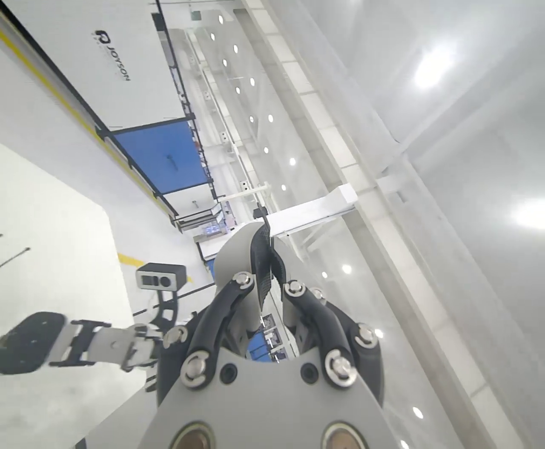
[request] Which sits closer to the camera, the spot at (x=428, y=92) or the spot at (x=434, y=409), in this frame?
[reply] spot at (x=428, y=92)
[request] Camera-to-spot at (x=358, y=22) range (feet)?
[reply] 10.2
[request] Out of the spot at (x=441, y=282) and the spot at (x=282, y=3), which one is the farther away?
[reply] spot at (x=282, y=3)
[request] Which is further into the scene, the spot at (x=469, y=316) or the spot at (x=70, y=168)?
[reply] spot at (x=469, y=316)
